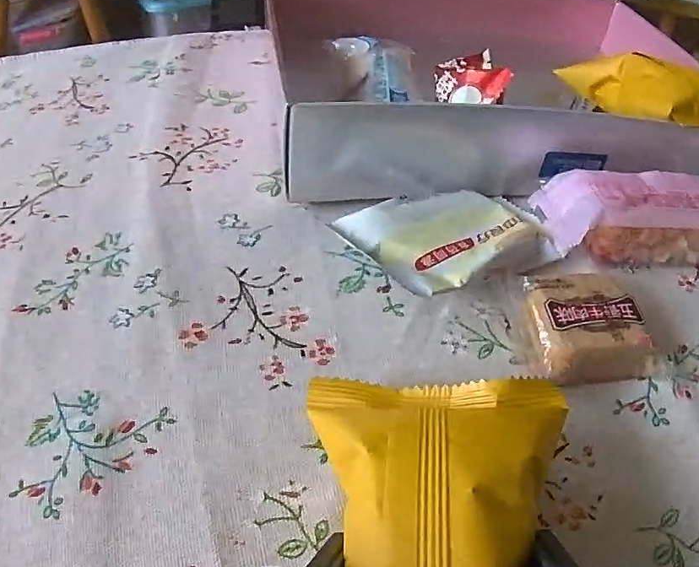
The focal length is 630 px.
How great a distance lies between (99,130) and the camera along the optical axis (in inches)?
12.12

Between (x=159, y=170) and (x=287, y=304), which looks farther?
(x=159, y=170)

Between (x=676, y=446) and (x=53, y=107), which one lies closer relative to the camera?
(x=676, y=446)

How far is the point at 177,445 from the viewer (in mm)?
181

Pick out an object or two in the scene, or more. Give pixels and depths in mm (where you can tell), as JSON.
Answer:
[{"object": "puffy yellow foil snack bag", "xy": [440, 513], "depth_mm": 117}, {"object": "small clear-wrapped brown biscuit square", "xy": [583, 327]}, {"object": "pale green-white flat packet", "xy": [452, 243], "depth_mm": 230}, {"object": "floral-cloth table", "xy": [22, 285], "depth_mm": 227}]

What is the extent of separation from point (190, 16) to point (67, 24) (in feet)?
0.740

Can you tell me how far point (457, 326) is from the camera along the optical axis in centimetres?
22.0

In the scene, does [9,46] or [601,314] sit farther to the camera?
[9,46]

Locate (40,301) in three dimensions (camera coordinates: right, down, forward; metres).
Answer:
(-0.118, 0.002, 0.221)

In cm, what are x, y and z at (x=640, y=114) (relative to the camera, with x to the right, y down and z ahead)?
(13.9, -8.9, 28.2)

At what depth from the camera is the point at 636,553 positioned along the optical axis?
15.8cm

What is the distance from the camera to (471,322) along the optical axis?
0.221 m

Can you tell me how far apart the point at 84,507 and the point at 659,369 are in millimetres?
198

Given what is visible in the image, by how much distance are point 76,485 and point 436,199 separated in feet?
0.557

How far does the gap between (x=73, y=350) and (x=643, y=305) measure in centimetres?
21.3

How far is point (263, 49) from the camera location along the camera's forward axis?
14.95 inches

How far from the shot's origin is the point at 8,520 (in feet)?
0.521

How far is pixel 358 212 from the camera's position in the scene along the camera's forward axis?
0.795ft
